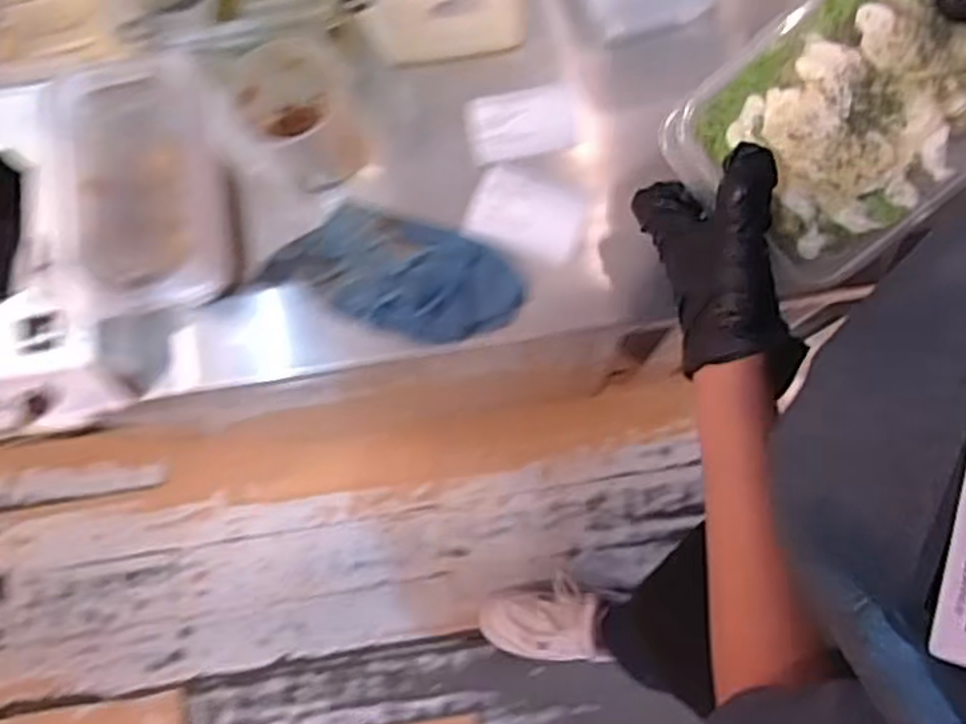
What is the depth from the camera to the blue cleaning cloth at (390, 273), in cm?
59.5
